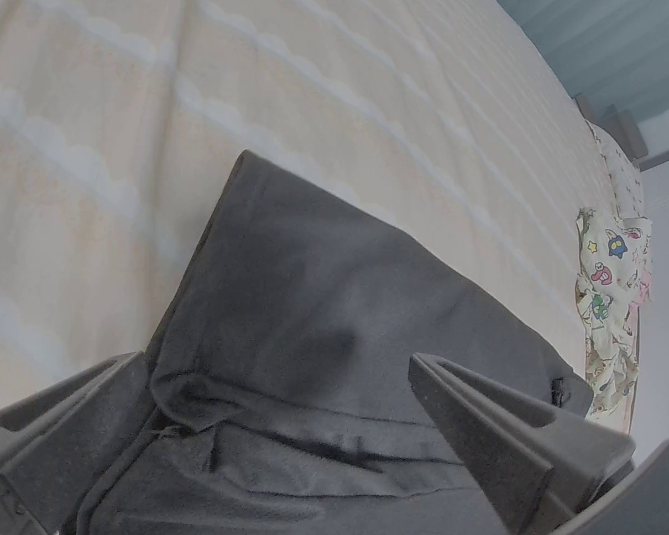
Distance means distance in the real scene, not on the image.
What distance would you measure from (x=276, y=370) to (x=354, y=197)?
110 millimetres

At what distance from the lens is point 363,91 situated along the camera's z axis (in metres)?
0.197

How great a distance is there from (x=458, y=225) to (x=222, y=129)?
197 mm

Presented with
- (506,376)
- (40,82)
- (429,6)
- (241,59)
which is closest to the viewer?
(40,82)

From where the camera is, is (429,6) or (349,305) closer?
(349,305)

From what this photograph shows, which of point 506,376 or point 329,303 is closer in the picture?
point 329,303

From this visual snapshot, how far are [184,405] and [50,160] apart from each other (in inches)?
4.91

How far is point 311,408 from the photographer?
135mm

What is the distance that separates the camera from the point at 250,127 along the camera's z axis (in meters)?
0.143

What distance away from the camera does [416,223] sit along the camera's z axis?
20.6 cm

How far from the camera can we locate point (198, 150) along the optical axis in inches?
4.95

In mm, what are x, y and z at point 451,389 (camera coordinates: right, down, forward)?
(34, 35, 79)

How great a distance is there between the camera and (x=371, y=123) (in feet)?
0.643

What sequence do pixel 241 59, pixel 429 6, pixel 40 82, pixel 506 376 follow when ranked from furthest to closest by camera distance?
pixel 429 6
pixel 506 376
pixel 241 59
pixel 40 82

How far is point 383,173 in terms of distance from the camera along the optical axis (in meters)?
0.194

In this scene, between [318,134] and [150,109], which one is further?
[318,134]

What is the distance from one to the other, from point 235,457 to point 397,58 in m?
0.325

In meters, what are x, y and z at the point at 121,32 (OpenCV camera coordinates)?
(-0.118, -0.134, 0.099)

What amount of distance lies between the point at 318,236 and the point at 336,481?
0.130 metres

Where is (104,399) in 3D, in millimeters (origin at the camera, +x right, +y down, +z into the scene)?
(-60, 40, 61)

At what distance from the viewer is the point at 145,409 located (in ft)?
0.306

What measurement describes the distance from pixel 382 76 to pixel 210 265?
0.212m

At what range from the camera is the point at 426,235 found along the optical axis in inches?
8.27
